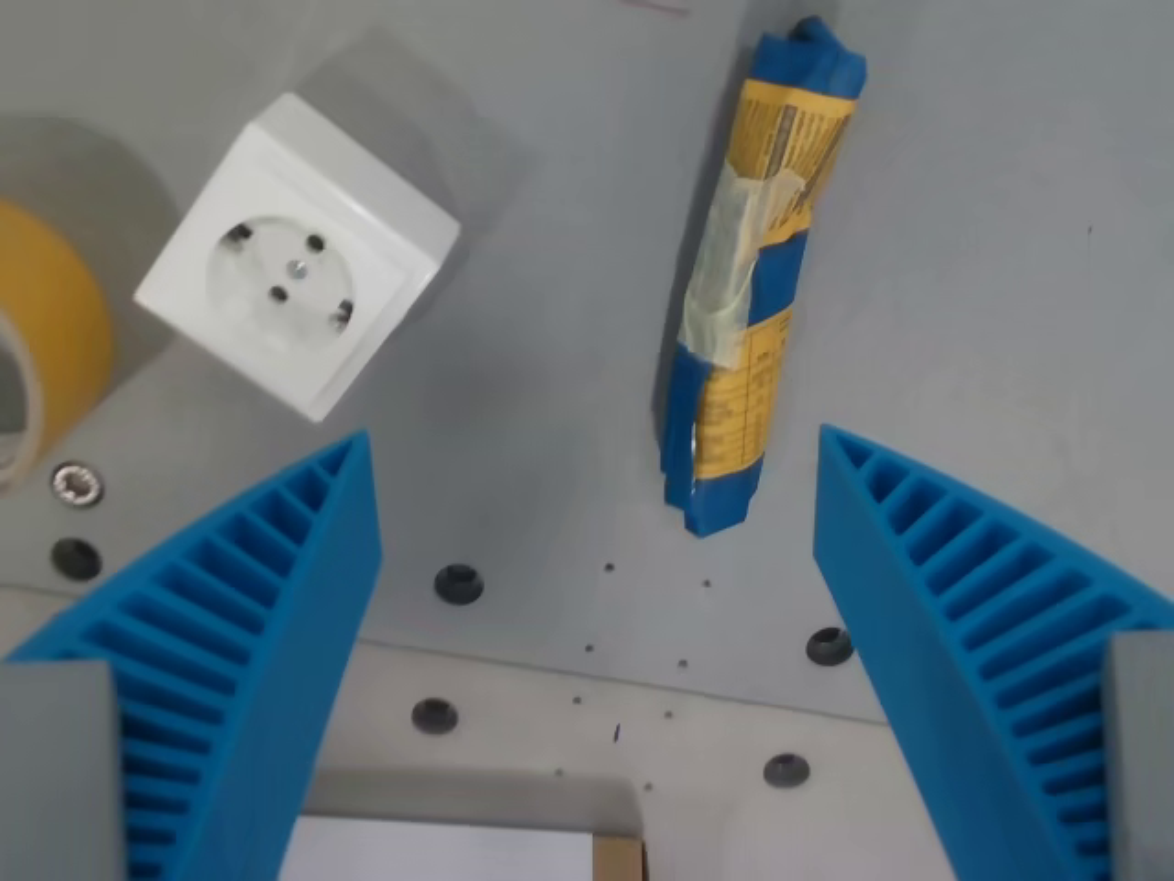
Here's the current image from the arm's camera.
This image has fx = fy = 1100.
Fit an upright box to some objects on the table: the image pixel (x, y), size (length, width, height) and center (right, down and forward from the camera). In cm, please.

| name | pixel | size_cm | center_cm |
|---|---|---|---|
| blue yellow wrapped package | [800, 92] | [15.1, 3.4, 3.8] | [4.8, -4.6, 33.8] |
| white power socket | [301, 252] | [6.4, 6.1, 5.3] | [-8.1, -5.4, 32.6] |

